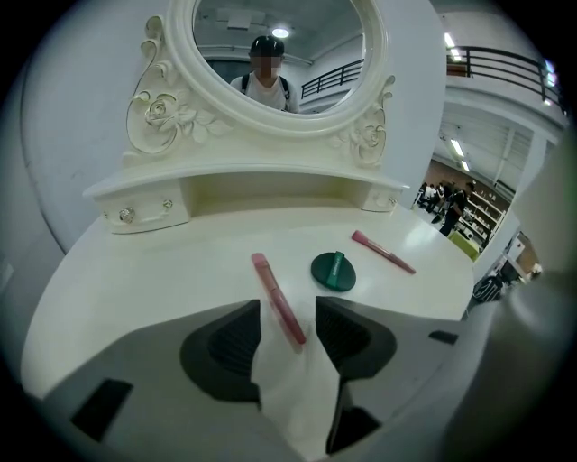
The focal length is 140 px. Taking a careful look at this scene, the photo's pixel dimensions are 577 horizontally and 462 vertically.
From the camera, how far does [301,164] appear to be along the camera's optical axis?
0.712 ft

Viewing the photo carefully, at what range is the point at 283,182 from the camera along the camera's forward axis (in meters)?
0.324

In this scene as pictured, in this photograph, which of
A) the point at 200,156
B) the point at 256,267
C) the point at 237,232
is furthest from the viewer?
the point at 200,156

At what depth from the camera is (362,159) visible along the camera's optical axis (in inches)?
13.92

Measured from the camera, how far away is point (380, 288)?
14.0 centimetres

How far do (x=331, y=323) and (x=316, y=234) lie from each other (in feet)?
0.530

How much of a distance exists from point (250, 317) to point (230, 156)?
0.286 meters

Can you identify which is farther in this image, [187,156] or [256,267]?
[187,156]

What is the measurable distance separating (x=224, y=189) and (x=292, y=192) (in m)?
0.167

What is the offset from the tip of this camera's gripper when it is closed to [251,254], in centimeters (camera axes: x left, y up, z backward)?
(5.1, 2.6, -5.7)

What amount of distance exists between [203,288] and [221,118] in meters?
0.291

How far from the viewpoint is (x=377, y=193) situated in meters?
0.302

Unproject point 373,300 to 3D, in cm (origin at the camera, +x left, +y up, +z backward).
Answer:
(-9.8, -7.6, -12.7)

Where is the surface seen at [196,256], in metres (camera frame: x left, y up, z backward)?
(0.110, -0.031, -0.150)

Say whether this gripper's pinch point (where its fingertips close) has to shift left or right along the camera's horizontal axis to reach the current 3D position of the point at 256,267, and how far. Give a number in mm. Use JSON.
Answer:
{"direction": "left", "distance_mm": 42}

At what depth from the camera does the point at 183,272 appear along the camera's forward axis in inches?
5.07

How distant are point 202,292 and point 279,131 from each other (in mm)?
308

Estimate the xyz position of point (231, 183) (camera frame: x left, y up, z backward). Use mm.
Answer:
(119, 106, -277)

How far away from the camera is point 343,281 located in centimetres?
13.7

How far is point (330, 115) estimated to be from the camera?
259 mm

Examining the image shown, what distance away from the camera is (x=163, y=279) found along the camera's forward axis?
116mm

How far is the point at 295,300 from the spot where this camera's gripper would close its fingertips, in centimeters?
1.9

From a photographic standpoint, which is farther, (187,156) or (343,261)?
(187,156)

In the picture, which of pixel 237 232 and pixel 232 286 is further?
pixel 237 232

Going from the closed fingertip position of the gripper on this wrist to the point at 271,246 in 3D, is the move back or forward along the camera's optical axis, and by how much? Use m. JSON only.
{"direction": "forward", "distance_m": 0.073}

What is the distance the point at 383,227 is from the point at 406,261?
0.345 ft

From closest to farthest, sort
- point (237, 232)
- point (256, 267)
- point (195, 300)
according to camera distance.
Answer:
point (195, 300)
point (256, 267)
point (237, 232)
